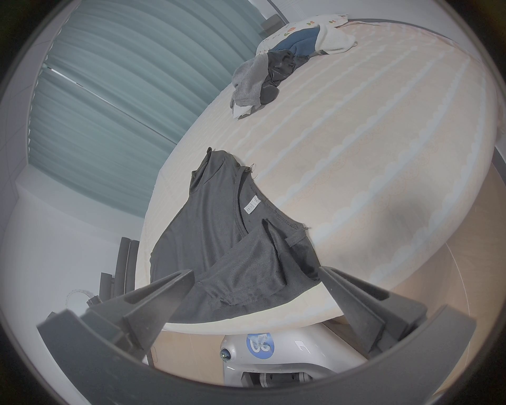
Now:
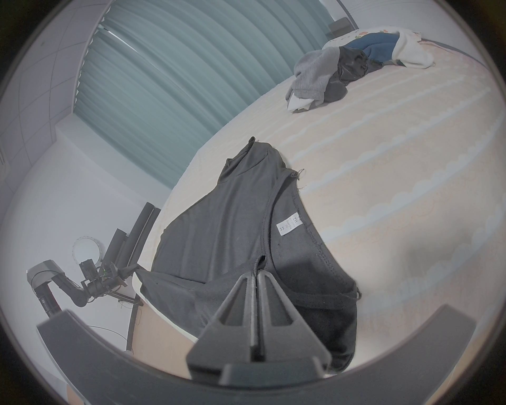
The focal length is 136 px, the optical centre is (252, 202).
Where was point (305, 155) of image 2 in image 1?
[253, 153]
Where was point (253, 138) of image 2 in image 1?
[210, 148]
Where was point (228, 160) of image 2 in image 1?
[193, 172]
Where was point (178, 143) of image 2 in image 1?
[137, 169]
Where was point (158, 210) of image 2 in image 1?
[135, 241]
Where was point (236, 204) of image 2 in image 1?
[211, 205]
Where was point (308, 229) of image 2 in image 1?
[265, 203]
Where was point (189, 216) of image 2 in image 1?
[172, 231]
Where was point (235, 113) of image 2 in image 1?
[187, 127]
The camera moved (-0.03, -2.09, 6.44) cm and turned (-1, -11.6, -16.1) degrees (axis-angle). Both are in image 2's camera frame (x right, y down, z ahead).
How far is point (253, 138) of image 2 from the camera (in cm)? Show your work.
In image 1: (210, 148)
Lens distortion: small
Corrected for the turn = (210, 148) rotated by (1, 11.6, 16.1) degrees = (255, 141)
Parallax in y = 141 - 138 = 3 px, too small to triangulate
Depth: about 38.5 cm
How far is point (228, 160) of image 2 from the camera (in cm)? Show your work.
In image 1: (193, 172)
Lens distortion: small
Corrected for the turn = (193, 172) rotated by (1, 11.6, 16.1) degrees = (233, 161)
Parallax in x = 233 - 228 = 5 px, too small to triangulate
Depth: about 39.8 cm
